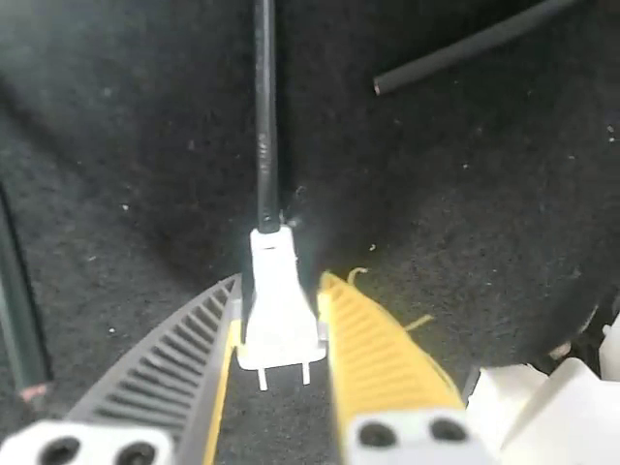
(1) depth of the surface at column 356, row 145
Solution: 0.104 m from the camera.
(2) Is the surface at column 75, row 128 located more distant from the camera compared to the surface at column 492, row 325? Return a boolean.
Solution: false
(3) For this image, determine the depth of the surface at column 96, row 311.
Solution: The depth is 0.114 m.
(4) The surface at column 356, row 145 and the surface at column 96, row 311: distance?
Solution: The distance is about 0.078 m.
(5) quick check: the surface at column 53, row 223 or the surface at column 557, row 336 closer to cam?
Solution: The surface at column 53, row 223.
